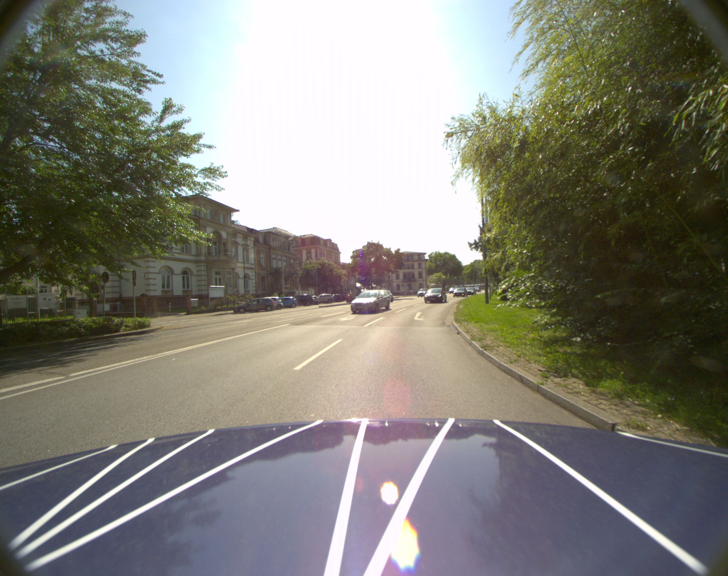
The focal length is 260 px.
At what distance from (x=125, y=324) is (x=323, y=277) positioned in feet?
155

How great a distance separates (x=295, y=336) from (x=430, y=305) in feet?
53.2

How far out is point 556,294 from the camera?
5.25m

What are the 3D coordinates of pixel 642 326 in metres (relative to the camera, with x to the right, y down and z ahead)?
(4.77, 0.60, 4.41)

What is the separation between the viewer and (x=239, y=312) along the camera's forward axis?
26.2 m

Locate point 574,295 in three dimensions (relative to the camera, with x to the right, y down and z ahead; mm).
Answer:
(4180, 96, 5116)

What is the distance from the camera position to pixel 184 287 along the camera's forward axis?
33.5 meters

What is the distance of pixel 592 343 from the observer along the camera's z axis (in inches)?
178

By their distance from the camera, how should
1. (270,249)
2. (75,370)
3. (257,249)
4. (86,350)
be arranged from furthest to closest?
(270,249) → (257,249) → (86,350) → (75,370)

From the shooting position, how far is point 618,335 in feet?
15.7

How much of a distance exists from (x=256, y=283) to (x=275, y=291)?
334 centimetres

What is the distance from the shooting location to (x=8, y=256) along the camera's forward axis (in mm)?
11361

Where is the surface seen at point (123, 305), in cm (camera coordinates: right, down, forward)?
(-2581, 151, 2728)

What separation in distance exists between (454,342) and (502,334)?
1.39 metres

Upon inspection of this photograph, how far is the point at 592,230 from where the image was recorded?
5.02 metres

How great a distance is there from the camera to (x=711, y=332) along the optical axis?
3284 mm

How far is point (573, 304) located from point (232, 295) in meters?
36.4

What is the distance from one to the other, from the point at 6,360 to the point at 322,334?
962cm

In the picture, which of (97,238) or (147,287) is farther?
(147,287)

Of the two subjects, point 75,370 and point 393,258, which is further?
point 393,258

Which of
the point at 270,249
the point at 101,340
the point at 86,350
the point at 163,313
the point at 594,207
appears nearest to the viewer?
the point at 594,207

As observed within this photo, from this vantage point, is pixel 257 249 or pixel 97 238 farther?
pixel 257 249

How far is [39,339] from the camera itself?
9.73 m
